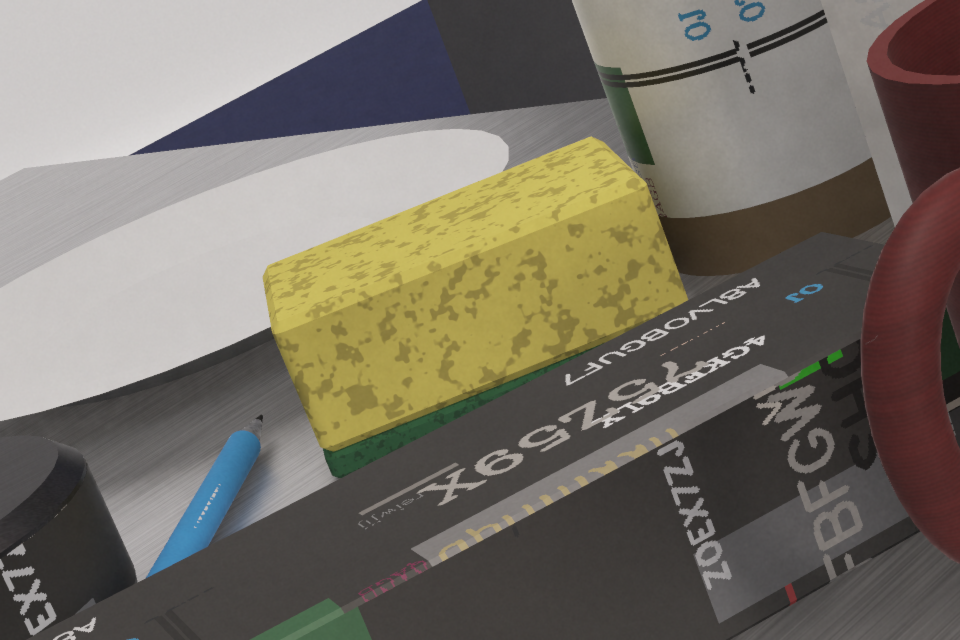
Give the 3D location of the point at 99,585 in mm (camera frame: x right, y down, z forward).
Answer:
(-75, 52, 442)

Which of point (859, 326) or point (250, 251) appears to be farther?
point (250, 251)

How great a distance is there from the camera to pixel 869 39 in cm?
43.2

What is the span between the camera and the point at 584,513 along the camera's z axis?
33.9 cm

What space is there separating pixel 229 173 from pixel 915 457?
1.923 feet

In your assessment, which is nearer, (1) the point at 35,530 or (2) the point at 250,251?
(1) the point at 35,530

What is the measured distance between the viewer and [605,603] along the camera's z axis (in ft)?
1.12

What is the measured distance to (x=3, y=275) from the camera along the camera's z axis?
821mm

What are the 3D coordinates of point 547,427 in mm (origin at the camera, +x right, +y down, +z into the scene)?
(11, 17, 365)

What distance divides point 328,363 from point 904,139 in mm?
191

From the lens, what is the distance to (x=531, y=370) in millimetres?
487

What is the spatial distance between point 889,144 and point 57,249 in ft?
1.49

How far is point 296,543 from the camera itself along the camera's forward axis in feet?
1.17

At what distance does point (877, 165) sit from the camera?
0.44m

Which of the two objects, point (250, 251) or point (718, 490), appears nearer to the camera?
point (718, 490)

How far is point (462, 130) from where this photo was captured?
0.70 metres

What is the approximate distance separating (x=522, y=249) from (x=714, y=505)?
0.14m
